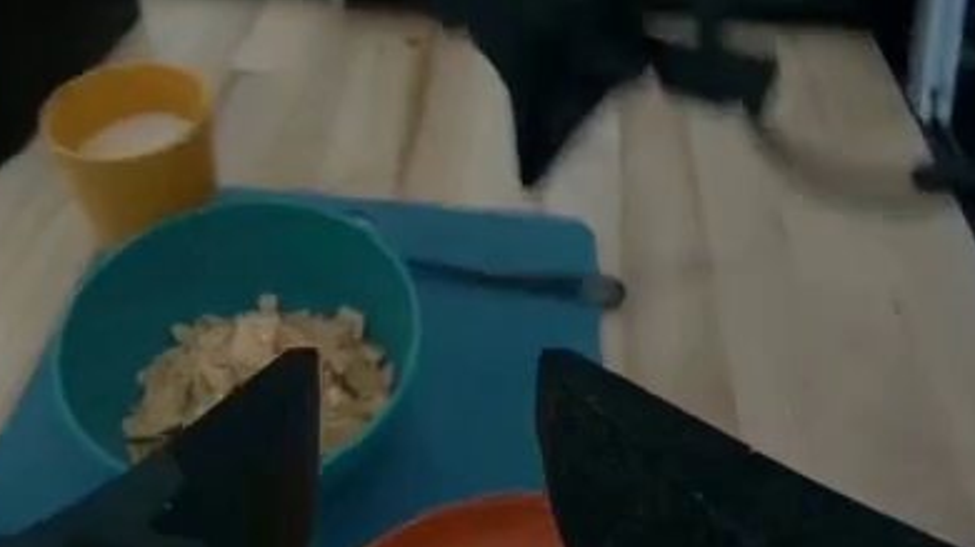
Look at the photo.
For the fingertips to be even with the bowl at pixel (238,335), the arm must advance 24.1 cm.
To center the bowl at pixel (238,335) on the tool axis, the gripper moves 7.0 cm left and 10.8 cm down.
